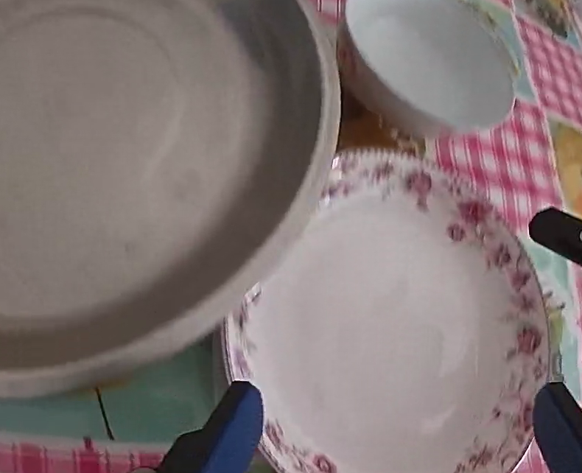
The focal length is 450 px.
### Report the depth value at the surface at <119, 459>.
The camera is 16.2 cm from the surface at <119, 459>.

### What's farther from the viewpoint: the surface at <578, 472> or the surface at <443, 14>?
The surface at <443, 14>.

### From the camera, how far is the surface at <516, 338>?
23.0 cm.

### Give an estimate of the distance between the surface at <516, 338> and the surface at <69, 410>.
It comes to 23.3 cm.

